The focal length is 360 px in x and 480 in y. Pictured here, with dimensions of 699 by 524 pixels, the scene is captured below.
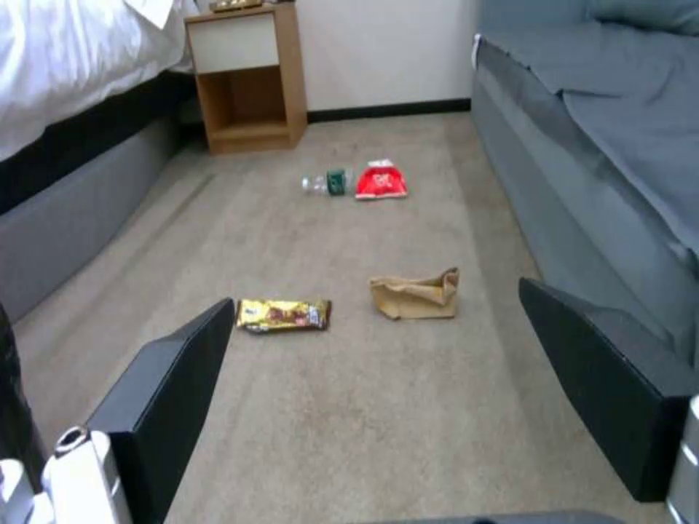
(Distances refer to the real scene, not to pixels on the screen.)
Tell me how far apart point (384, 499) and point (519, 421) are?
0.759ft

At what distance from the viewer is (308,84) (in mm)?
1801

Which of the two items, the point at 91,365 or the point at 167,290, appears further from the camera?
the point at 167,290

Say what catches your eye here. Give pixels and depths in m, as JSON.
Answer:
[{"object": "bag", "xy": [416, 295], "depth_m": 0.732}, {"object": "wrapper", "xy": [284, 314], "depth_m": 0.768}]

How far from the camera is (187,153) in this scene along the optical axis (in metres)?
1.70

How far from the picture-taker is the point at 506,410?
0.57m

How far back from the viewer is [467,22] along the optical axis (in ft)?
5.28

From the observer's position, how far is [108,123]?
3.807 ft

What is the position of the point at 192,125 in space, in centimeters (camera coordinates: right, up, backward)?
(-86.0, 55.1, -197.4)

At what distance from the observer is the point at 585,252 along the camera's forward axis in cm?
56.2

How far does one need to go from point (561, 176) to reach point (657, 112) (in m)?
0.14

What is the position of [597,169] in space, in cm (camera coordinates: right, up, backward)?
(35.5, 9.6, -50.7)

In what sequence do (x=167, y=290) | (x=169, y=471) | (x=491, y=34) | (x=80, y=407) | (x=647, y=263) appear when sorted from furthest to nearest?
(x=491, y=34), (x=167, y=290), (x=80, y=407), (x=647, y=263), (x=169, y=471)

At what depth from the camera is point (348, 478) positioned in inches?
20.28

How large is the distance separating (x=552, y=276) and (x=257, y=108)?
1558 mm

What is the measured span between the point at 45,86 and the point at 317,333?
819mm

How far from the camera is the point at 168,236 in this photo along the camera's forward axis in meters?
1.12

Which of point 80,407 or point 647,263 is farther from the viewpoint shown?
point 80,407
